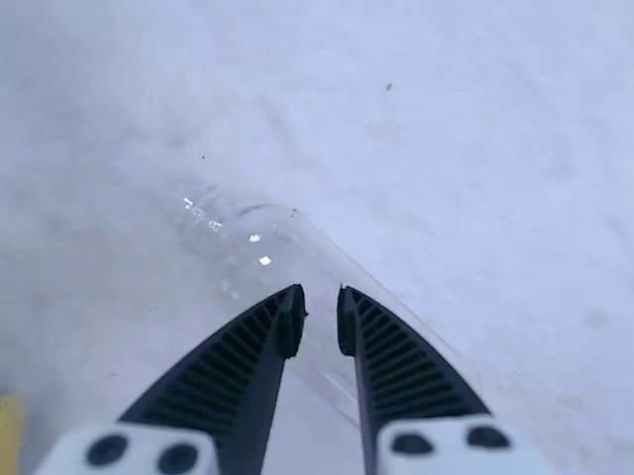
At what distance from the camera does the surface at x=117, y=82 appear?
14.3 centimeters

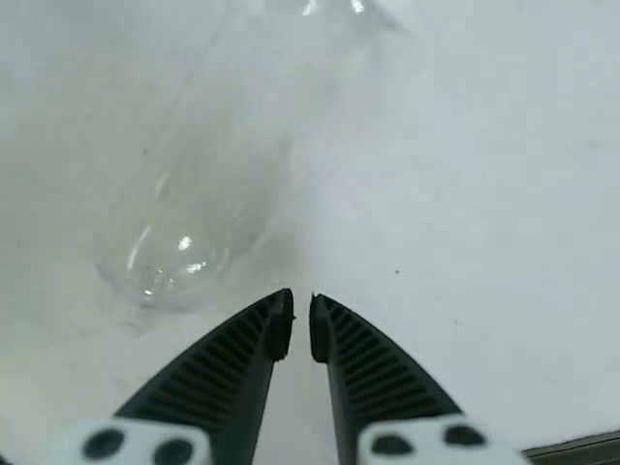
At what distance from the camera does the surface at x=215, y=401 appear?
8.8 centimeters

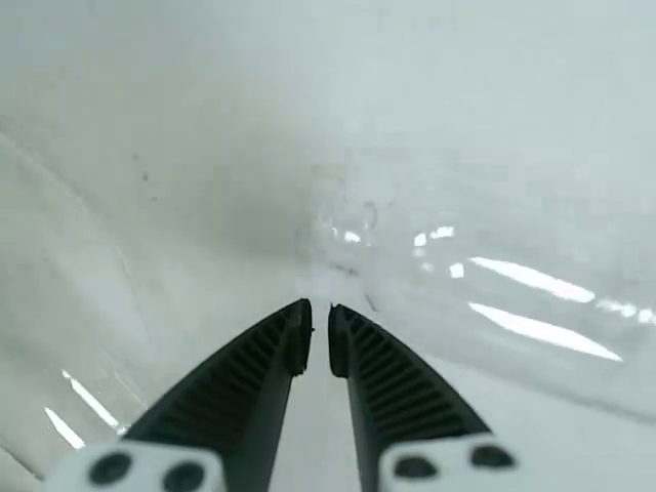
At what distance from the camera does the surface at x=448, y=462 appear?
7.4 centimeters

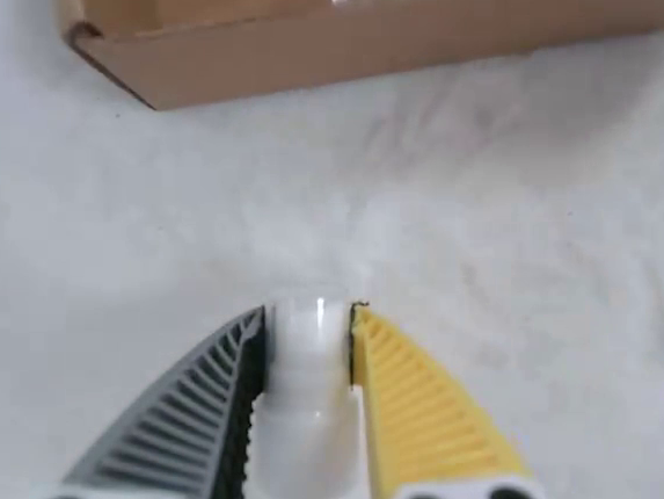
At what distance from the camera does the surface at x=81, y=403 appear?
17.4 centimeters

